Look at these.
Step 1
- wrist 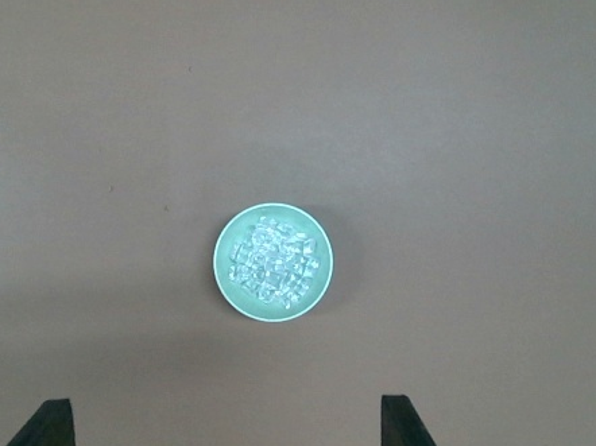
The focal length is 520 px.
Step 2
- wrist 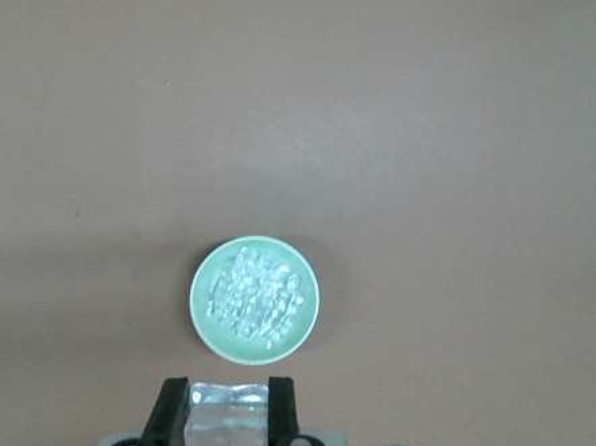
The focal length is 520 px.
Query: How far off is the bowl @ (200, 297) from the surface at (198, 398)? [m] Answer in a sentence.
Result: That's roughly 0.414m.
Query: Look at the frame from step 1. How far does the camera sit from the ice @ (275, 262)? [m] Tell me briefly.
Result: Depth: 0.617m.
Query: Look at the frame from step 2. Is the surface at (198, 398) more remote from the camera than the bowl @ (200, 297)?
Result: no
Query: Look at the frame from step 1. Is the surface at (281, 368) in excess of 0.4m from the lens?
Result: yes
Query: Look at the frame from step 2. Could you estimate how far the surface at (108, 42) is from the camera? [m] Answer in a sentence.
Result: It's roughly 0.557m from the lens.
